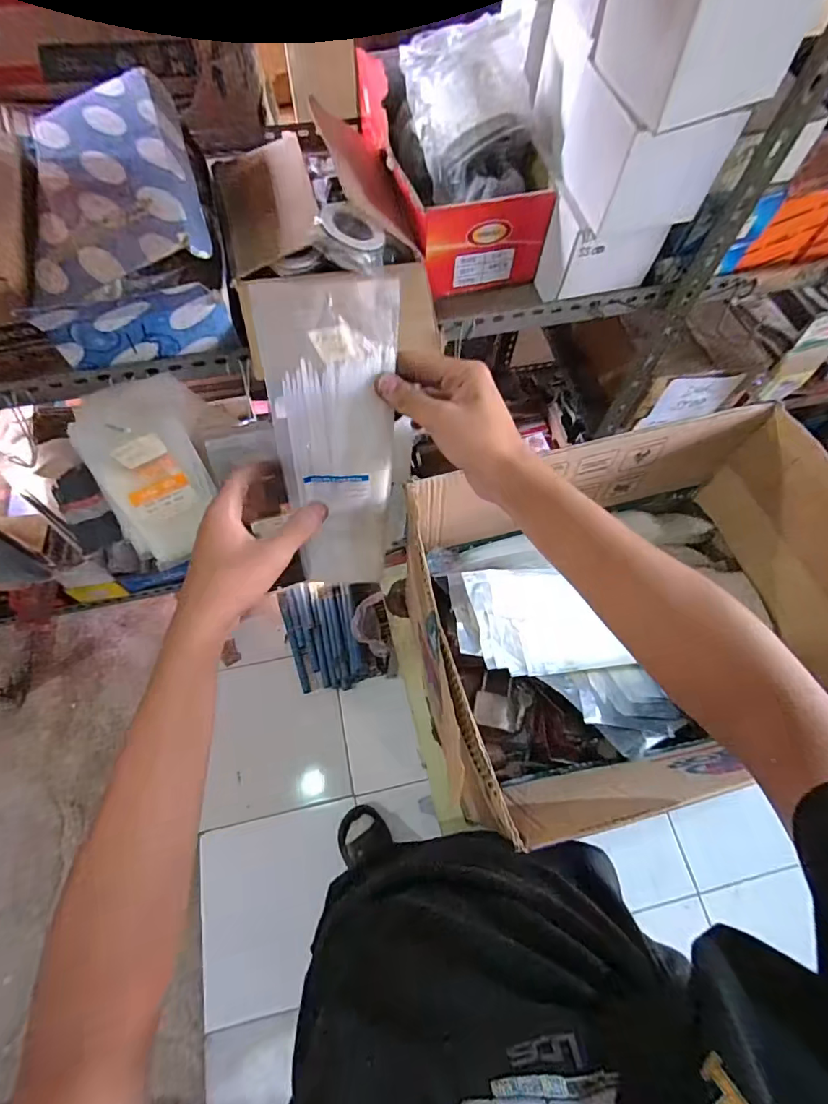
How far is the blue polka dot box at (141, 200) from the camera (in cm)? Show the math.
Edge pixels: (131, 69), (131, 364)
Actual size ≈ 31.9 cm
Size in the image = 364 - 69 = 295 px
Focal length ≈ 500 px
Distance = focal length * actual size / size in the image = 500 * 31.9 / 295 = 54.1 cm
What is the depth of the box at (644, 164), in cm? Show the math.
Edge pixels: (568, 115), (725, 161)
Actual size ≈ 16.2 cm
Size in the image = sqrt((725 - 568)^2 + (161 - 115)^2) = 164 px
Distance = focal length * actual size / size in the image = 500 * 16.2 / 164 = 49.4 cm
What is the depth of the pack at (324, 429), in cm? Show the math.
Edge pixels: (324, 276), (343, 584)
Actual size ≈ 29.2 cm
Size in the image = sqrt((343 - 324)^2 + (584 - 276)^2) = 309 px
Distance = focal length * actual size / size in the image = 500 * 29.2 / 309 = 47.2 cm
